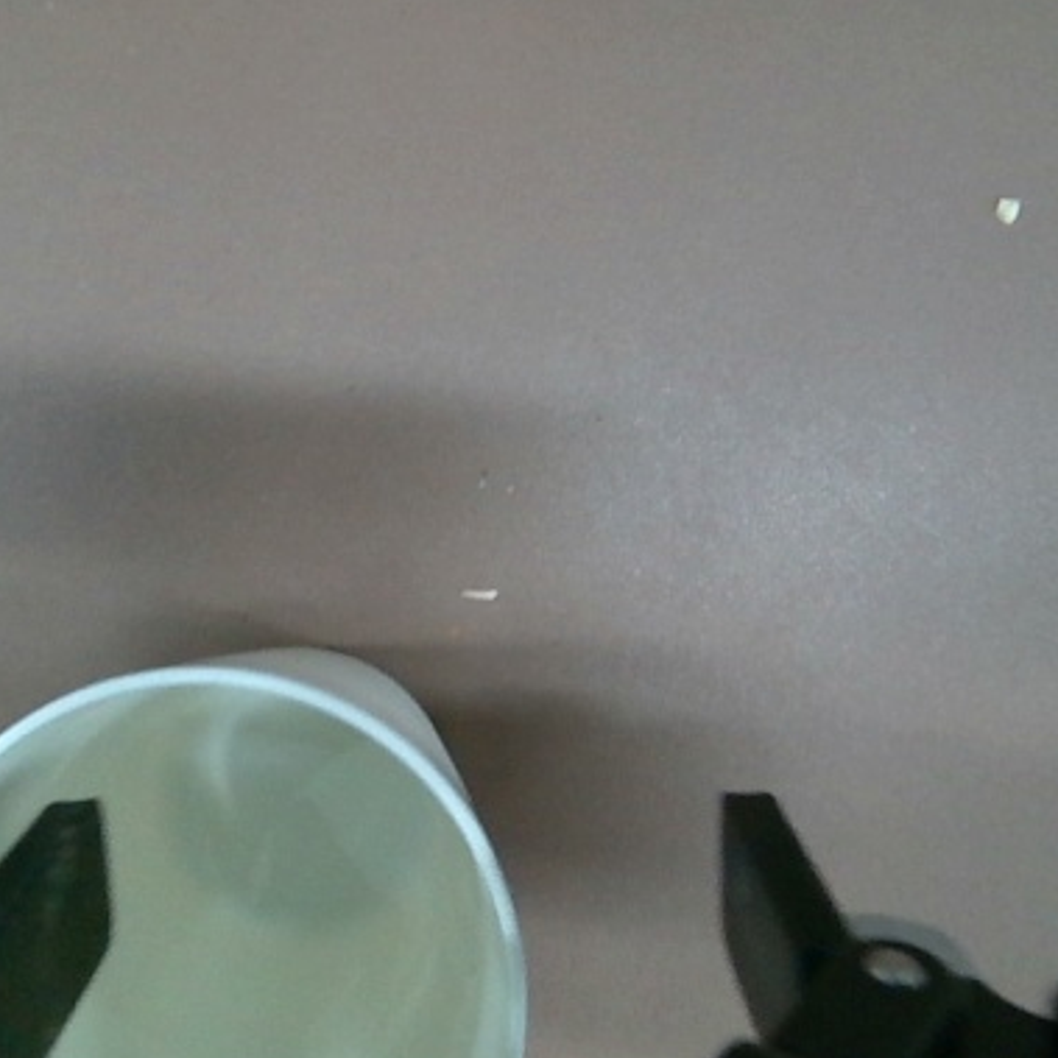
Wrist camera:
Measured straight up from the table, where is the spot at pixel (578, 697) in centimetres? 0.0 centimeters
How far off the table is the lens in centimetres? 20.5 centimeters
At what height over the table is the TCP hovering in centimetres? 3.9 centimeters
